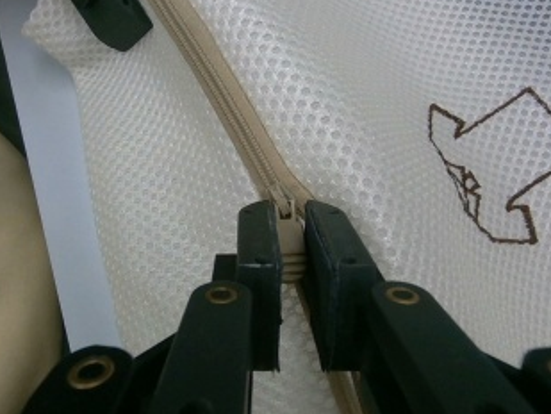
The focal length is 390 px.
At what distance from the camera does the beige zipper at (234,109) appear, in millimetres? No need to be exact.
approx. 112 mm
Roughly how far is the point at (88,313) from the point at (54,247) in the actual scene, in millimetres? No need to be exact.
approx. 35 mm
